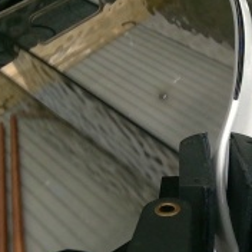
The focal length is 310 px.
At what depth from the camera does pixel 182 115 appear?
0.282 m

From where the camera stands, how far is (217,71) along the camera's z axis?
31.0cm

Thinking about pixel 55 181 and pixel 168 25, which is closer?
pixel 55 181

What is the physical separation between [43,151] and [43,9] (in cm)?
13.9

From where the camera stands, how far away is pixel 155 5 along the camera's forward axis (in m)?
0.345

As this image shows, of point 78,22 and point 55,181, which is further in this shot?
point 78,22

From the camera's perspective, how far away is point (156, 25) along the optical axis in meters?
0.365

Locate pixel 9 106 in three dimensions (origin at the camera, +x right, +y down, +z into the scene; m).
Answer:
(-0.111, -0.018, 0.333)

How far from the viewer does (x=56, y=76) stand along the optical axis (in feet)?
0.784

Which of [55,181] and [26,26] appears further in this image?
[26,26]

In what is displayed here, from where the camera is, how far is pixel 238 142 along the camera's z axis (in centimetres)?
9.1

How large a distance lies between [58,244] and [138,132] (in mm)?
104

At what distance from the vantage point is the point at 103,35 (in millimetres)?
378

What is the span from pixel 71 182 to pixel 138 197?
5.8 centimetres

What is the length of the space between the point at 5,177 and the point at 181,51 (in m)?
0.212

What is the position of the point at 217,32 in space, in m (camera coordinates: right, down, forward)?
(0.090, -0.093, 0.297)

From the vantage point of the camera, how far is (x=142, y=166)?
0.745ft
